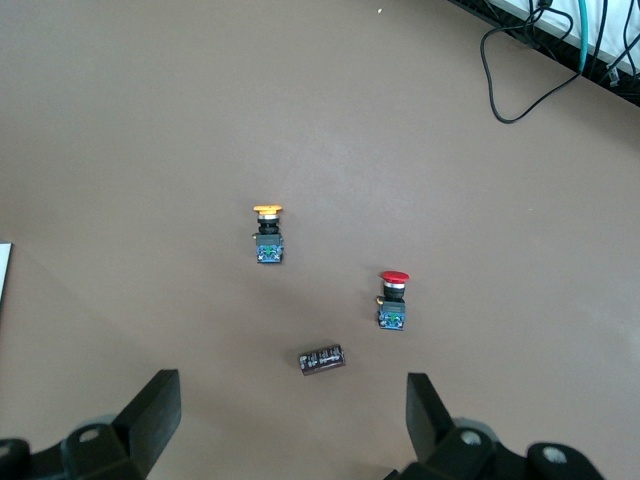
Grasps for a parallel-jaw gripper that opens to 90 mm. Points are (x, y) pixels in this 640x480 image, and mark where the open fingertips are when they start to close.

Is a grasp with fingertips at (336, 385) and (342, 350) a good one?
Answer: No

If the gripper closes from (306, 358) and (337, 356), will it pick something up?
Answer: No

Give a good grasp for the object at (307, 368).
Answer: [[317, 342], [327, 373]]

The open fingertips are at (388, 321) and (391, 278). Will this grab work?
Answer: No

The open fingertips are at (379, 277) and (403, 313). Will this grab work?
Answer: No

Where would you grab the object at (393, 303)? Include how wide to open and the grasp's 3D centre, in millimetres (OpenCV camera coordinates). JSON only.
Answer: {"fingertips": [[369, 297], [410, 302]], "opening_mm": 58, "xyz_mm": [97, 84, 555]}

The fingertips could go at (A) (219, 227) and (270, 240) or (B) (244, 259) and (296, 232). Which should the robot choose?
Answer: B

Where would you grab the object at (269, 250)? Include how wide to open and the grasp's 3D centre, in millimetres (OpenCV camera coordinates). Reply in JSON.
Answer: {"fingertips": [[251, 234], [289, 233]], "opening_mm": 54, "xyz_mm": [-74, -11, 553]}

